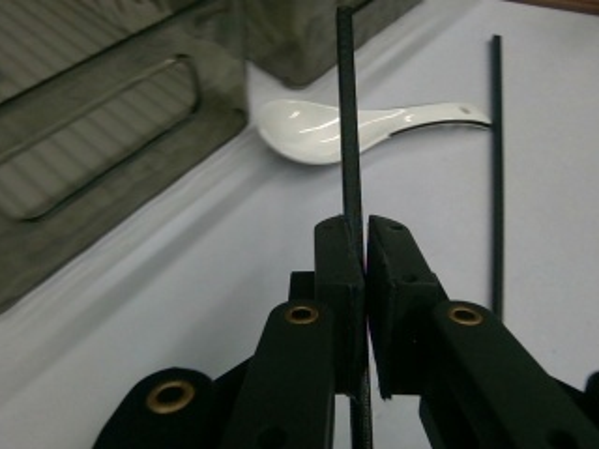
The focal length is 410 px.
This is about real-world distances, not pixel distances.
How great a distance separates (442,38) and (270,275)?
0.689 ft

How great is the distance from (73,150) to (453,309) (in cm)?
13.6

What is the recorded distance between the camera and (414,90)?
9.64 inches

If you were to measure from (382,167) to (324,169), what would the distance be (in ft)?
0.102

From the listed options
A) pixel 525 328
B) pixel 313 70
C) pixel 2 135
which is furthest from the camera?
pixel 313 70

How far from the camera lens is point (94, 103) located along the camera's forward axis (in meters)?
0.140

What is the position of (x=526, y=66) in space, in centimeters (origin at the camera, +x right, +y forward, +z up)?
(15.2, 26.2, 10.6)

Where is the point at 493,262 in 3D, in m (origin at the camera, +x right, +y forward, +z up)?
(0.091, 0.186, -0.018)

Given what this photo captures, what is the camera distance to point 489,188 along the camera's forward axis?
8.21 inches

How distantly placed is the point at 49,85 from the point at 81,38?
159mm

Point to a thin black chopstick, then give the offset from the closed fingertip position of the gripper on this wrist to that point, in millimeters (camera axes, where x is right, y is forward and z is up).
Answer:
(349,120), offset (-1, 11, 39)

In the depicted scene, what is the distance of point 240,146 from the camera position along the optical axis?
0.216 metres

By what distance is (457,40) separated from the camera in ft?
0.898

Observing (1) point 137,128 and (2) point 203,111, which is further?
(2) point 203,111

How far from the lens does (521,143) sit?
0.742 feet

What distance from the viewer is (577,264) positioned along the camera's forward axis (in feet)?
0.614

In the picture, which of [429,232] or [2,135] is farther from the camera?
[429,232]

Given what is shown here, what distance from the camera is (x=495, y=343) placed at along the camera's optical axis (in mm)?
59
